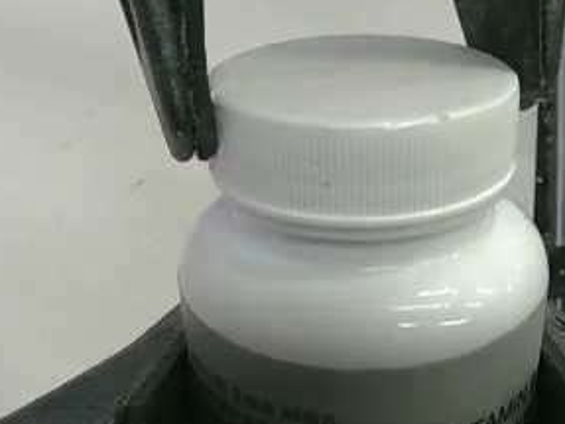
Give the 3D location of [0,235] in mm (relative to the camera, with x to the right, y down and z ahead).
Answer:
(-135, 11, 391)

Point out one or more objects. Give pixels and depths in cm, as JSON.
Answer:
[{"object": "white plastic vitamin bottle", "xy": [363, 379], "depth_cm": 8.3}]

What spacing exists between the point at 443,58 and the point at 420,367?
1.55 inches

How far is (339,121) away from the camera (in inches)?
3.08

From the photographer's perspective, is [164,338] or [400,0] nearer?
[164,338]

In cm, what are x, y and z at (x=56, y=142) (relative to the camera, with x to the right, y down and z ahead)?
(-12.0, -3.7, 43.0)

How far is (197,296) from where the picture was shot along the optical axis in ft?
0.305

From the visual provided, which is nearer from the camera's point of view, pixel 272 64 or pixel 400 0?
pixel 272 64

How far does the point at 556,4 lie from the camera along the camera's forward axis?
0.090m

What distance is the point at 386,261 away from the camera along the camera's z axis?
84 millimetres

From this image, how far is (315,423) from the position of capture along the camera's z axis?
0.087m

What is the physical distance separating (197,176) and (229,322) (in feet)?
1.077

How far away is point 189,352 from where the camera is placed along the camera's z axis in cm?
10.5

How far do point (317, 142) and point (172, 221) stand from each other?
0.321 m

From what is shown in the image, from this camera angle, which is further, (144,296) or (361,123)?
(144,296)

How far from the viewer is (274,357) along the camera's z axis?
8.6 cm

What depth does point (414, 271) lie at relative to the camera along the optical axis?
8.4 cm

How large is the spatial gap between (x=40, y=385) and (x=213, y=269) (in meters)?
0.274
